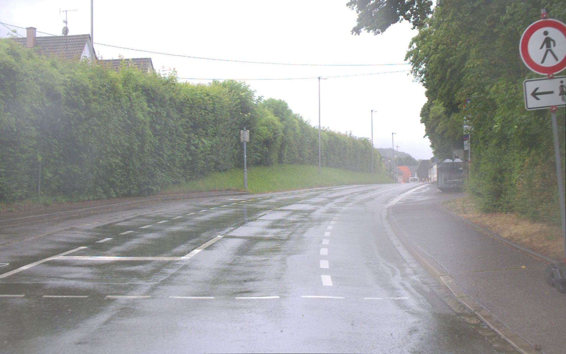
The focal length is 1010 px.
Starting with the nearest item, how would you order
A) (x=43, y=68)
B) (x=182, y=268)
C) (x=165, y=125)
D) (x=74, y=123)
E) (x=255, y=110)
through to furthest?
(x=182, y=268) < (x=43, y=68) < (x=74, y=123) < (x=165, y=125) < (x=255, y=110)

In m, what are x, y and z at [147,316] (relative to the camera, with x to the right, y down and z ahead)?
(-1.31, 1.39, 9.89)

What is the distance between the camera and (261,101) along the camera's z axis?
55701 mm

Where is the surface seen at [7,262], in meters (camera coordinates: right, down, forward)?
(-4.03, 1.31, 14.88)

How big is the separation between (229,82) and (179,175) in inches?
502

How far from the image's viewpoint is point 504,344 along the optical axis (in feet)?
28.6

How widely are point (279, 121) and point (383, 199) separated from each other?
51787mm

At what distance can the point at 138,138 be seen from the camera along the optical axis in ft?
125

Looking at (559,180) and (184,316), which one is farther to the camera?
(559,180)

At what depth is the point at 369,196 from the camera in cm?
1106

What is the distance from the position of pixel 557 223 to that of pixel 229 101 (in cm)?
3347

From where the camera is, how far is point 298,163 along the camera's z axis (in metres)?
74.1

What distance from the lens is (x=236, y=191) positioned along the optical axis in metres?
49.3

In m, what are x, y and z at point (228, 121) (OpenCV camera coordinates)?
(-2.62, -2.52, 49.91)

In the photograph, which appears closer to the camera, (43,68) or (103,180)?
(43,68)

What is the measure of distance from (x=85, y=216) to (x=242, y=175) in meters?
25.0

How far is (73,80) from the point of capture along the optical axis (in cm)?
3082

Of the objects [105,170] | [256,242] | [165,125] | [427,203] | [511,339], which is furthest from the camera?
[256,242]

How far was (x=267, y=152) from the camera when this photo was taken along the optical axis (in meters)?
61.1

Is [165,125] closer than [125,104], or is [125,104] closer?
[125,104]

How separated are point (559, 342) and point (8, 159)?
811 inches

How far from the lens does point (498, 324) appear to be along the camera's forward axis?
9.63 metres

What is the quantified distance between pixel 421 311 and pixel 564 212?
6.19 m
